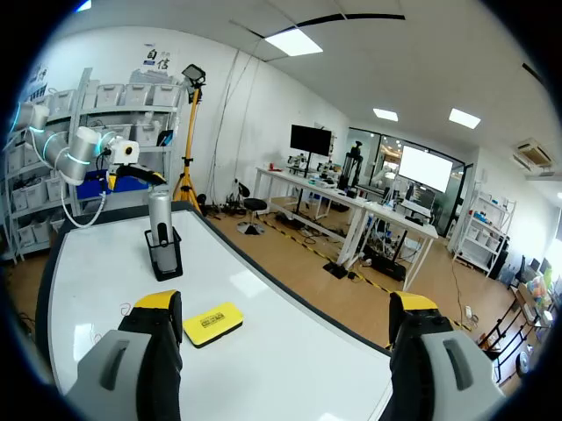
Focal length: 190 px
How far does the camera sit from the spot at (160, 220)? 0.30 m
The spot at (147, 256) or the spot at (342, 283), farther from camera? the spot at (342, 283)
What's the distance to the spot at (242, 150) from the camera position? 2.85 m
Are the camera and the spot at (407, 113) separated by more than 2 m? yes
